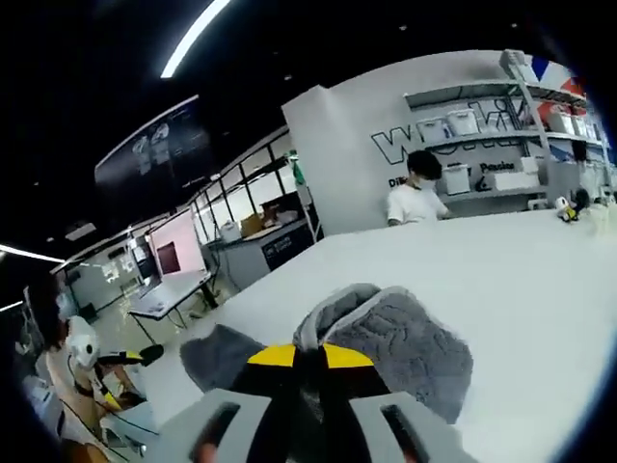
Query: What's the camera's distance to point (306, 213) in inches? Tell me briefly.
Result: 114.4 inches.
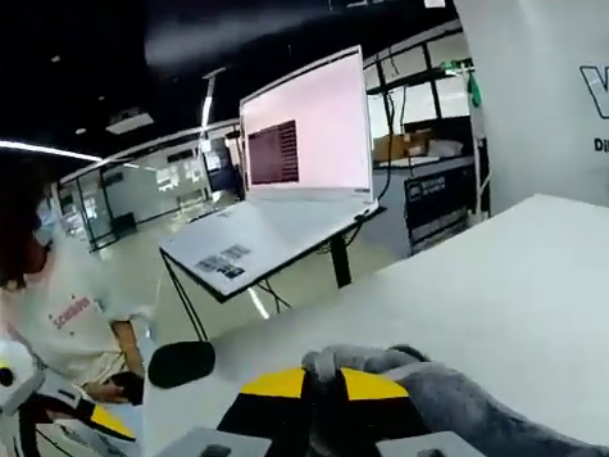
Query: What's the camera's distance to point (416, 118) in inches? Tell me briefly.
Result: 145.2 inches.
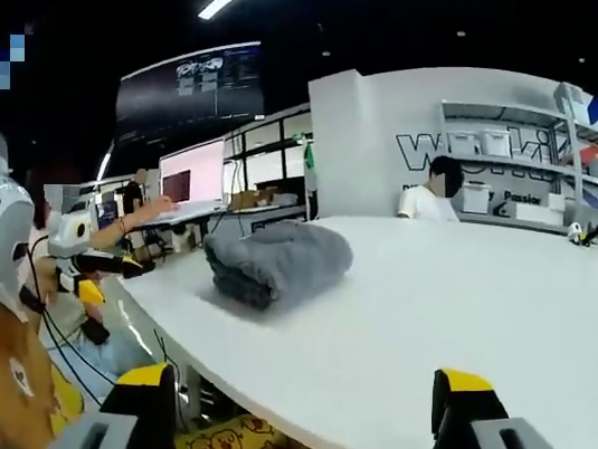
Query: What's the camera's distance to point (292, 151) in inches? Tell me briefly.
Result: 172.1 inches.
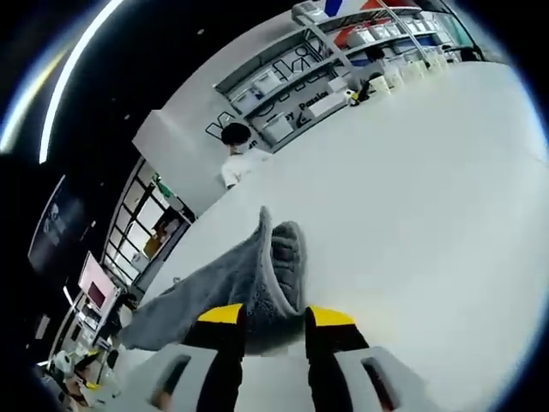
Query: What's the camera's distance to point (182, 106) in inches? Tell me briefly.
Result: 98.8 inches.
